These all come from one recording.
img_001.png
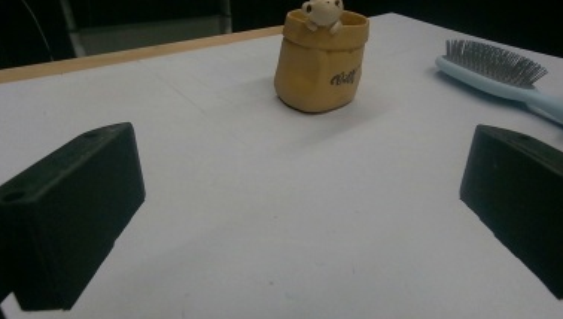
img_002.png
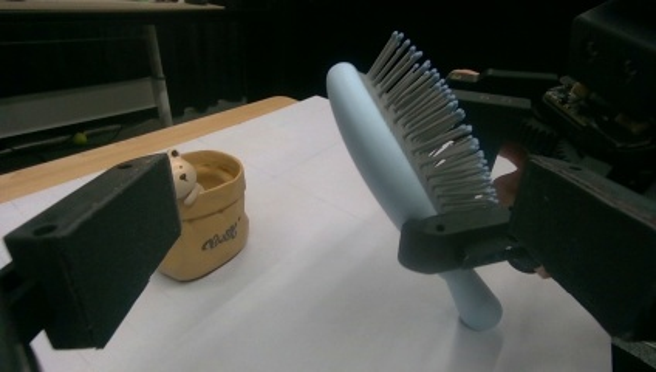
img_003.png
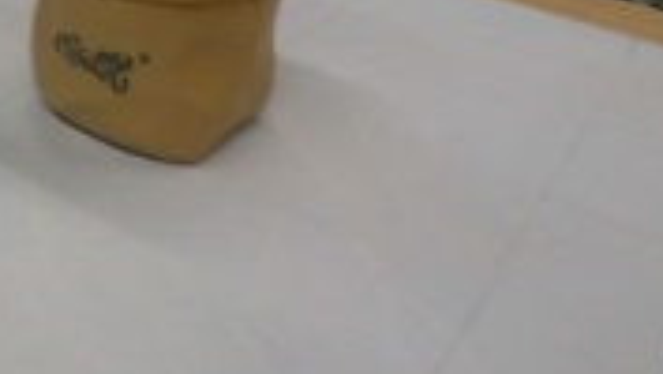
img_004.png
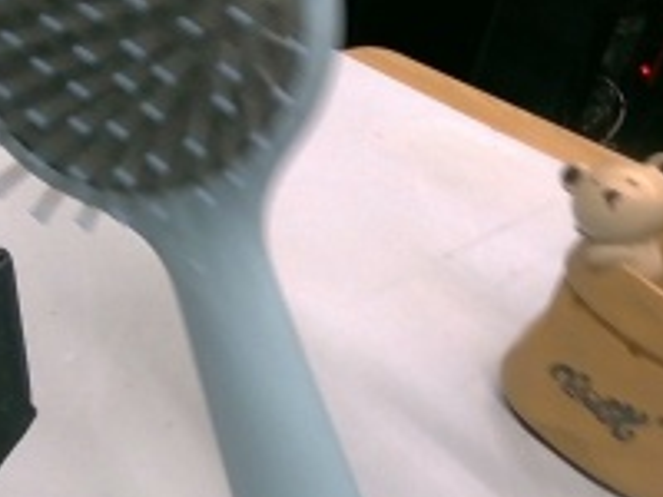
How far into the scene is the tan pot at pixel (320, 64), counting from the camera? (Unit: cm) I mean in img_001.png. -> The depth of the tan pot at pixel (320, 64) is 27.1 cm.
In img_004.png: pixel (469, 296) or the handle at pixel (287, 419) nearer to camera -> In the depth comparison of pixel (469, 296) and the handle at pixel (287, 419), the closer one is the handle at pixel (287, 419).
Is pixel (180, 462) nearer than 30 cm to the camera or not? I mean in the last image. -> yep
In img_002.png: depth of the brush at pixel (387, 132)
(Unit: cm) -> The z-distance from the camera to the brush at pixel (387, 132) is 11.3 cm.
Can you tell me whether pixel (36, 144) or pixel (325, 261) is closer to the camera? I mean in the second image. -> Looking at pixel (36, 144) and pixel (325, 261), the camera sits closer to pixel (325, 261).
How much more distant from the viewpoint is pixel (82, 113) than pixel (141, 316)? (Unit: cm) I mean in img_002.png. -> Compared with pixel (141, 316), pixel (82, 113) is farther from the lens by 124.3 cm.
